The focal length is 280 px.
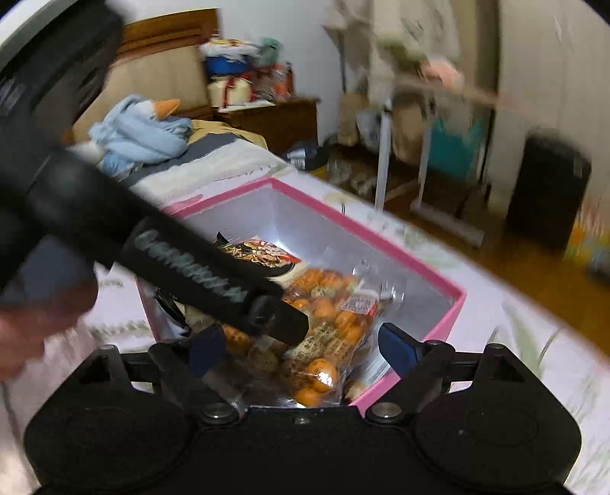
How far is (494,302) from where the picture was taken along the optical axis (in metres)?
0.32

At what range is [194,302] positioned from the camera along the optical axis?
8.3 centimetres

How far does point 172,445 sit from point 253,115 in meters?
1.20

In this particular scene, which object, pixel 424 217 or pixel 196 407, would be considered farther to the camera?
pixel 424 217

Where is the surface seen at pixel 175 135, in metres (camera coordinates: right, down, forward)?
(-0.421, -0.435, 0.824)

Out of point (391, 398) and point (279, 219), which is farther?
point (279, 219)

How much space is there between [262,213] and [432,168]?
1132mm

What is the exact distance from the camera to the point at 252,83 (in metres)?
1.12

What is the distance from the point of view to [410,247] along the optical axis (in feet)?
1.38

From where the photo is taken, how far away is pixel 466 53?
39.62 inches

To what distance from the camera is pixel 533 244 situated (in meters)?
1.07

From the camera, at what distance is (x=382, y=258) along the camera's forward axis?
0.26 m

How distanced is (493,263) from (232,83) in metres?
1.37

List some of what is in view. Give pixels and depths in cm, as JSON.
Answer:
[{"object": "box", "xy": [453, 300], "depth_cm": 20.2}, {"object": "candy bag", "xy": [327, 319], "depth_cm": 19.1}]

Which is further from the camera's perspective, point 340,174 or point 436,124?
point 340,174

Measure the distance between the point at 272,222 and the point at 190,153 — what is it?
2.047 feet

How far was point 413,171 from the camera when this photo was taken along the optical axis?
1.35m

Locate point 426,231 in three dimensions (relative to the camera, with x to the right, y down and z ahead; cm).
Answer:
(55.4, -14.3, 116.4)
